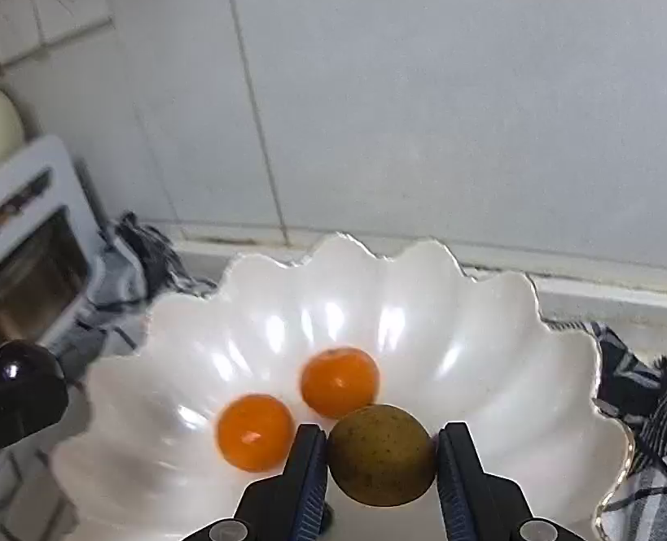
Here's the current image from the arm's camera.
> Find out if the surface at column 7, row 487 is farther than 12 centimeters from the camera
Return a boolean.
true
> How do the surface at column 629, row 204 and the surface at column 300, row 357 compare, which is closer to the camera?
The surface at column 629, row 204, by the look of it.
> What's the distance from my viewpoint to the surface at column 441, row 34? A rough figure will do.
25 centimeters.
> Along the viewing direction, how far away is the surface at column 523, row 61? A rough figure will do.
24 centimeters from the camera.
